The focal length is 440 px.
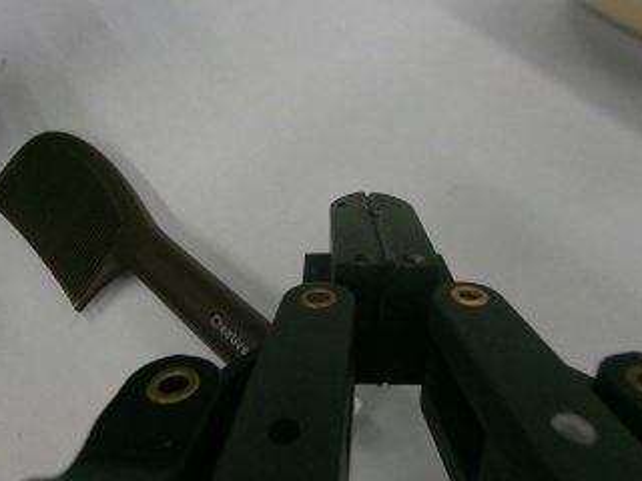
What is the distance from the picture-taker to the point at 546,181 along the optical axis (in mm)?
136

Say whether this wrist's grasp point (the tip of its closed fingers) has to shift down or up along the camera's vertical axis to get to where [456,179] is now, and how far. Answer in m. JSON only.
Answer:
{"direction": "up", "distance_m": 0.029}

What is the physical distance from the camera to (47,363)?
174 mm

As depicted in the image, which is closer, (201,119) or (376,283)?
(376,283)

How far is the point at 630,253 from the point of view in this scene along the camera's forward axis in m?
0.12

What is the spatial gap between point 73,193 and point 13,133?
0.263 ft

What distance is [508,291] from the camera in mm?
127

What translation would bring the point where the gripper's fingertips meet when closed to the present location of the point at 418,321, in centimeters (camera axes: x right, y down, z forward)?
(0.6, 0.7, -3.0)

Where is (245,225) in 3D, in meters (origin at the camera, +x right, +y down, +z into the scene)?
(-0.028, -0.006, 0.167)

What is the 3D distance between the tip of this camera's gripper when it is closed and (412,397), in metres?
0.04

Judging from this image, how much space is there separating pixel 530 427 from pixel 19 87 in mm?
306

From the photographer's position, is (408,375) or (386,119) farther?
(386,119)

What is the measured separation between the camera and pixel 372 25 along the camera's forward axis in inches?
7.22

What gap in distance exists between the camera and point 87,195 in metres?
0.19

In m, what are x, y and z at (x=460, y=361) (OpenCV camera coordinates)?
(0.021, 0.018, 0.064)

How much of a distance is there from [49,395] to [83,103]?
145 millimetres

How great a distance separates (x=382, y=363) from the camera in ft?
0.28

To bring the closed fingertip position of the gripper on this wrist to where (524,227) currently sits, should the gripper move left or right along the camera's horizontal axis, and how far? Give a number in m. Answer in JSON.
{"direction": "right", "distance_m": 0.050}

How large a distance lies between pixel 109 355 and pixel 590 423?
16.3 centimetres

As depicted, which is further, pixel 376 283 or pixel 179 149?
pixel 179 149

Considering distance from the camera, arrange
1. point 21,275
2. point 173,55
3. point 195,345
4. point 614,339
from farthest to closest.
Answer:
1. point 173,55
2. point 21,275
3. point 195,345
4. point 614,339

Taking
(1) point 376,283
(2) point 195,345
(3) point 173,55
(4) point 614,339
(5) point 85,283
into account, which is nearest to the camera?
(1) point 376,283

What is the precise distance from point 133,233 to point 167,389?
12.3cm

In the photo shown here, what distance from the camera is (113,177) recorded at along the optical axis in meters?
0.19

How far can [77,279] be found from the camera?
0.587 feet

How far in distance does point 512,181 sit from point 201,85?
14.4cm

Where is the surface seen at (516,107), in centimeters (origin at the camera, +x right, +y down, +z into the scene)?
(6.8, -4.6, 14.9)
